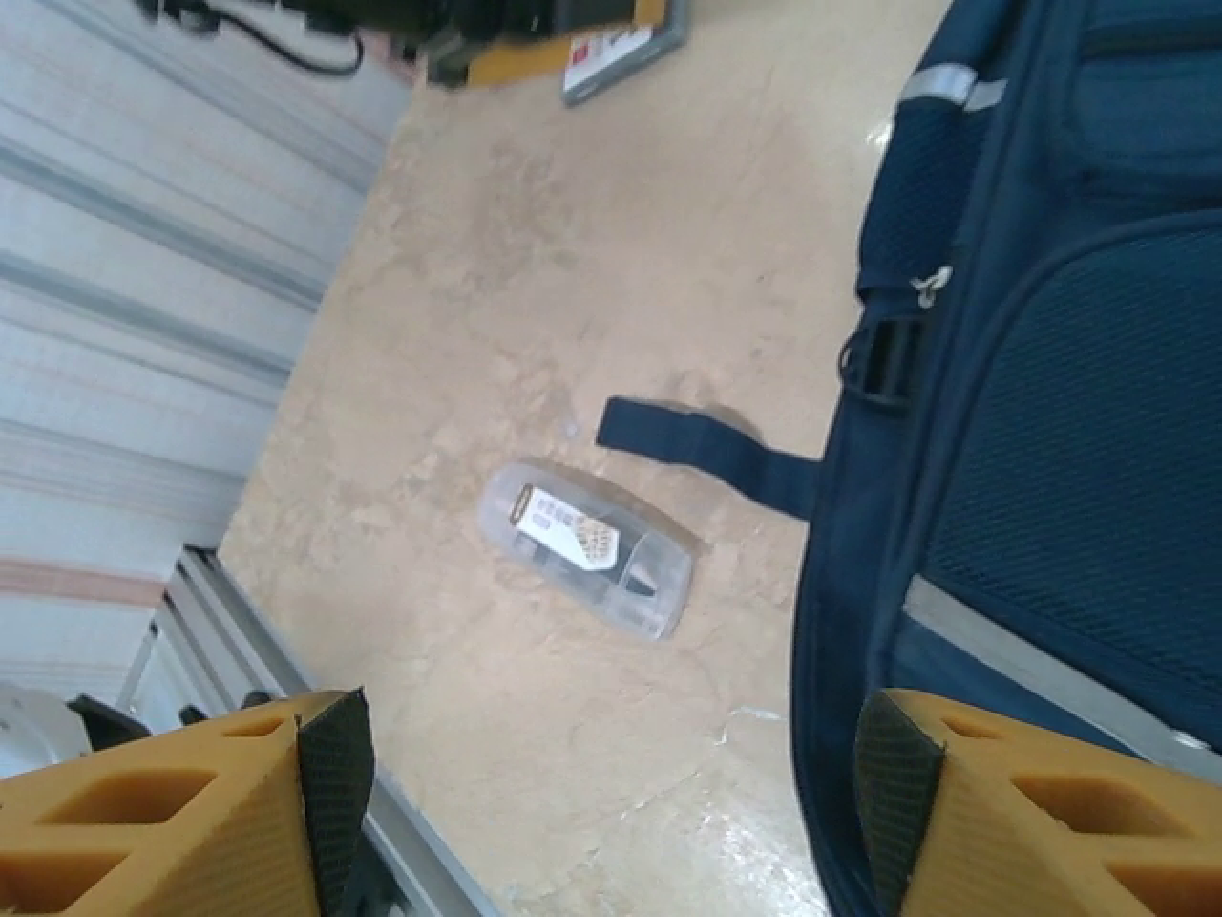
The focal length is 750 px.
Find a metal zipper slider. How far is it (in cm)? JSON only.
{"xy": [940, 277], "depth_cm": 21.4}
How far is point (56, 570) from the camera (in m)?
0.608
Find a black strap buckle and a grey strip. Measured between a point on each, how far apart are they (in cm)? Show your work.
Black strap buckle: at (881, 354), depth: about 24.6 cm
Grey strip: at (961, 625), depth: about 16.8 cm
Gap in the image plane: about 7.2 cm
Depth gap = 24.6 - 16.8 = 7.8 cm
Distance = sqrt(gap in the image plane^2 + depth gap^2) = sqrt(7.2^2 + 7.8^2) = 10.6 cm
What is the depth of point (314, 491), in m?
0.543
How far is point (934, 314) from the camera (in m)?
0.213
